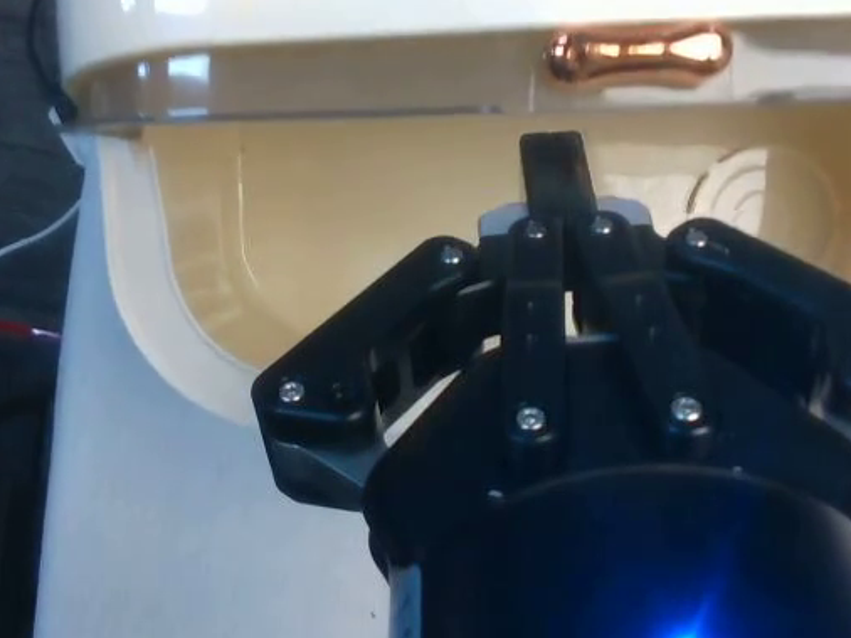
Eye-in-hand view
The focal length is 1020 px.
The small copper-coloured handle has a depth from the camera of 24.2 centimeters.
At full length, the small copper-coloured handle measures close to 4.3 centimeters.
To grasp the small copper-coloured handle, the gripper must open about 1.3 centimeters.
